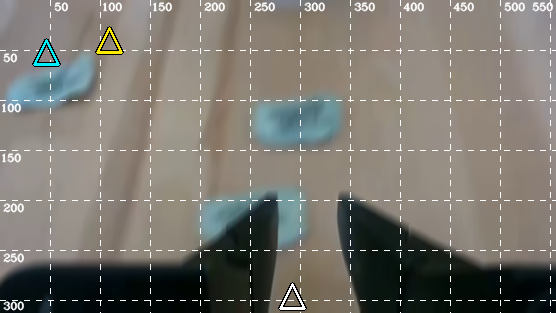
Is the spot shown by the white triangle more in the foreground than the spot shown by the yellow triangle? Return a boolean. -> True
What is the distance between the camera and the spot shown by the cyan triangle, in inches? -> 8.1 inches
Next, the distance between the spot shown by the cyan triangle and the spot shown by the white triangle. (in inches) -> 9.5 inches
